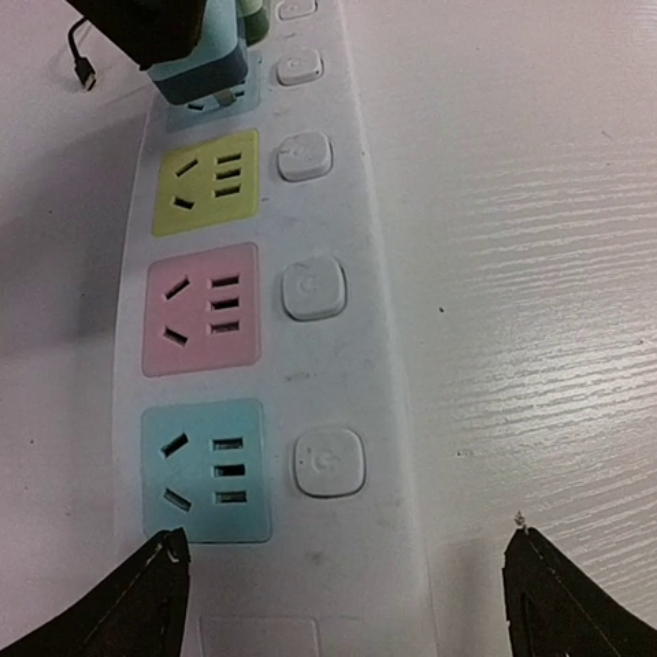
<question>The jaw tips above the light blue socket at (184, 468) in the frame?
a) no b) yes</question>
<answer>a)</answer>
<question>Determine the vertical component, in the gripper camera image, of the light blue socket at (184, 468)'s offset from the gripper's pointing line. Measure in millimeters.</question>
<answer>Up: 11 millimetres.</answer>
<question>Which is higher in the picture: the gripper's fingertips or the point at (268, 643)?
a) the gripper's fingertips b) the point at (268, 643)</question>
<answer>a)</answer>
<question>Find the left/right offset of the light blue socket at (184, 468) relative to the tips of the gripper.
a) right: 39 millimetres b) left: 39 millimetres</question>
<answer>b)</answer>
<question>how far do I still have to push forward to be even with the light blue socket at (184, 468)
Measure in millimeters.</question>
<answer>17 millimetres.</answer>
